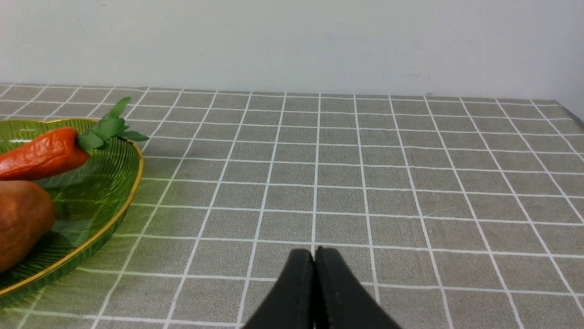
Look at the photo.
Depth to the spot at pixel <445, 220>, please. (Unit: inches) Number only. 14
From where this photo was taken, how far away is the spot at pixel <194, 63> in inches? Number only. 22
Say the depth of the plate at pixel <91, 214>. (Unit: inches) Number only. 14
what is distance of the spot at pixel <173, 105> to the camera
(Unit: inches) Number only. 21
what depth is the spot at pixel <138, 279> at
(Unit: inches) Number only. 12
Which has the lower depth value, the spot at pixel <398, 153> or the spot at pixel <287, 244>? spot at pixel <287, 244>
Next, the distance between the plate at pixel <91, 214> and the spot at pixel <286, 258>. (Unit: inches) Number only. 7
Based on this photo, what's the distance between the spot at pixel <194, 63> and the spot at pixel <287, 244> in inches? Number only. 13
